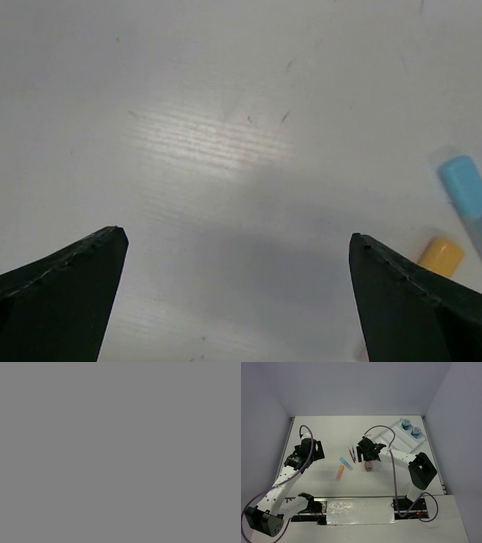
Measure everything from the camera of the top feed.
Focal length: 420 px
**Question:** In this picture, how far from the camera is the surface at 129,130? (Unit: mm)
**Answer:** 323 mm

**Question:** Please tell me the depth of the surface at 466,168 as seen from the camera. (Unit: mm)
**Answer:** 297 mm

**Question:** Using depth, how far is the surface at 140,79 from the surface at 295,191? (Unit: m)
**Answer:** 0.15 m

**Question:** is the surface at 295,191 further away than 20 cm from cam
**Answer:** yep

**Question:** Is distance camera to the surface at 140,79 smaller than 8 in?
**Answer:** nope

